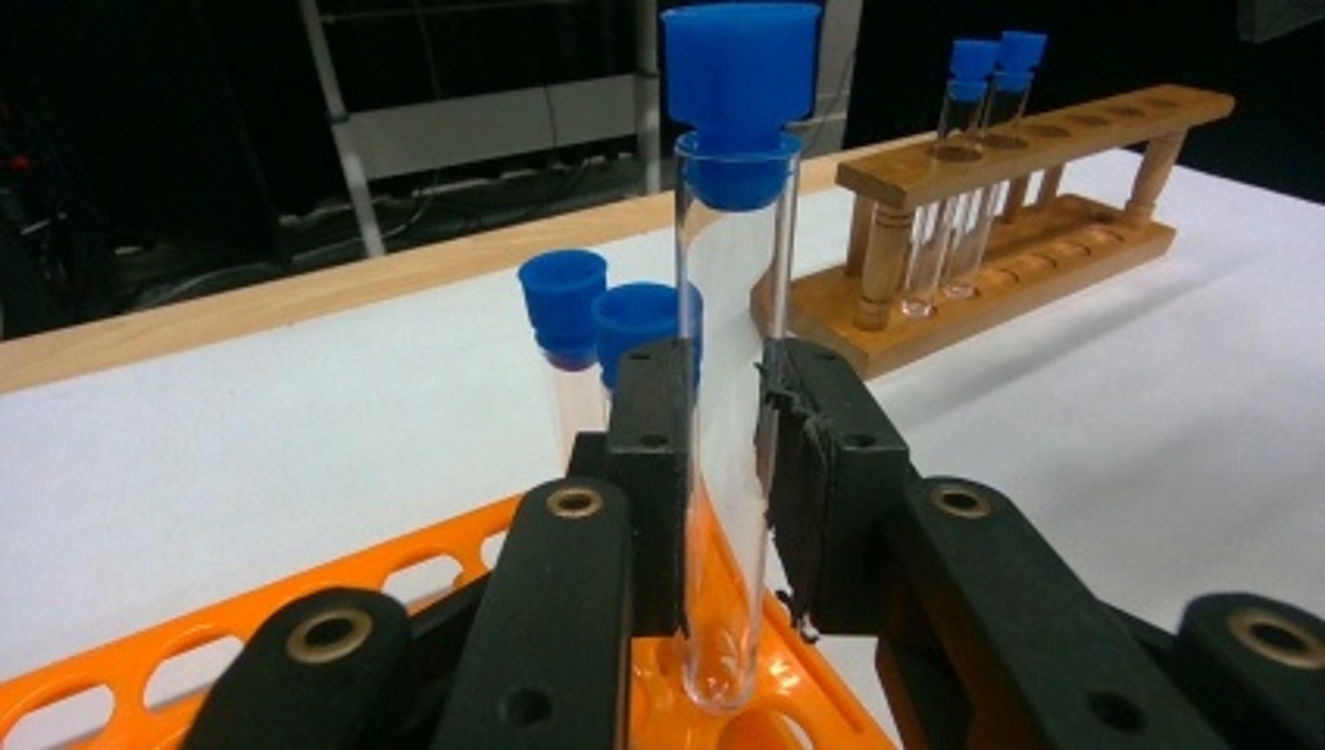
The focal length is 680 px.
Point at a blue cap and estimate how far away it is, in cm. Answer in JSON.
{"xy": [564, 276], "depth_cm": 12.6}
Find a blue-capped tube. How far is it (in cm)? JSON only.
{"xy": [742, 45], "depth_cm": 5.8}
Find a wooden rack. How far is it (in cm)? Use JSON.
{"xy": [1070, 242], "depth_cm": 36.9}
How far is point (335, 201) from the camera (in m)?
2.009
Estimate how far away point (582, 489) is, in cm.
7.0
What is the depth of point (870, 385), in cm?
29.0
